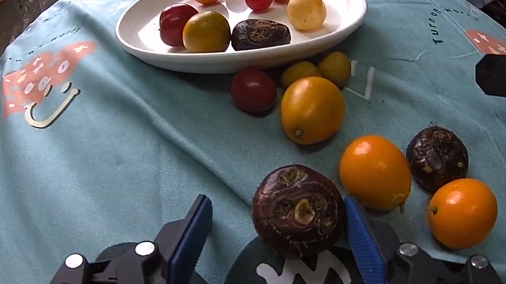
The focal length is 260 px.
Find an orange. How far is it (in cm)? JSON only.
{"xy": [464, 207], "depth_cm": 9.5}
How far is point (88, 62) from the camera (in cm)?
20.2
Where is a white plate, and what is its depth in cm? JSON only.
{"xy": [347, 6], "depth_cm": 24.3}
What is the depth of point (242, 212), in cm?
12.7
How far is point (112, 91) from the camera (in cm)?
17.5
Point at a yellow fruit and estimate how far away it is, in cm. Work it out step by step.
Pixel: (335, 67)
Edge pixels: (324, 58), (350, 76)
Apparent size = √((350 − 324)² + (76 − 58)²) = 32 px
Physical size ≈ 2.3 cm
Depth = focal length × physical size / apparent size = 260 × 2.3 / 32 = 18.7 cm
